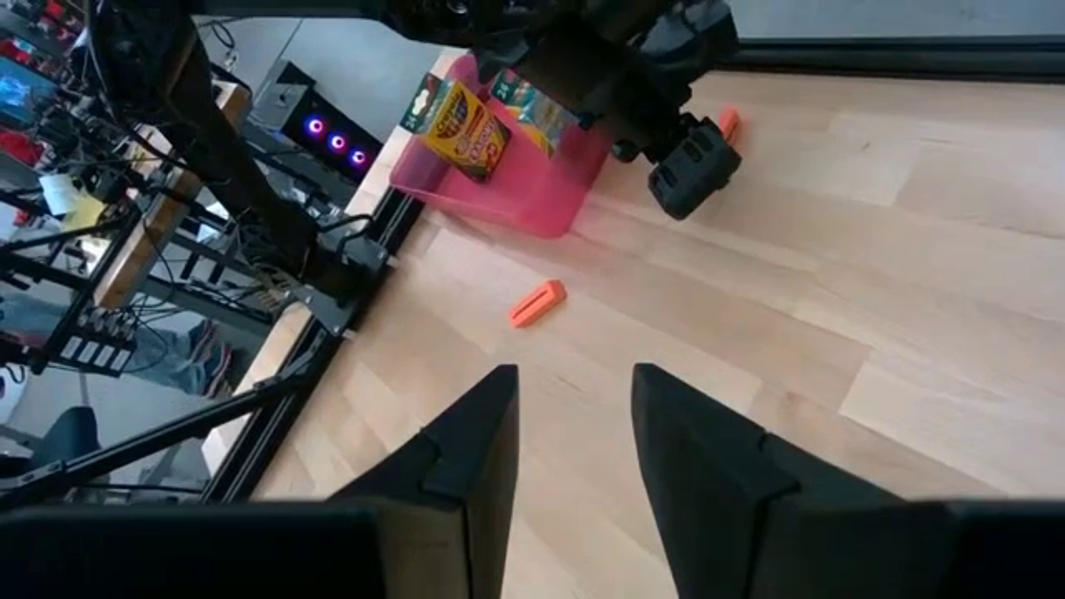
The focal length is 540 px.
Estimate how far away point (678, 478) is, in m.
0.082
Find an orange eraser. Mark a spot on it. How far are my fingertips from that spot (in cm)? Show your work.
Where the fingertips would meet: at (581, 387), depth ≈ 10.9 cm
Orange eraser: at (544, 298), depth ≈ 49.5 cm
Ahead = object depth − fingertip depth = 49.5 − 10.9 = 38.6 cm
Right of the fingertips ≈ 0.4 cm
Down from the fingertips ≈ -1.6 cm
Total distance = √(ahead² + right² + down²) = √(38.6² + 0.4² + (-1.6)²) = 38.6 cm
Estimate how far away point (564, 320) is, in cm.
48.6
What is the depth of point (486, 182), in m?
0.636
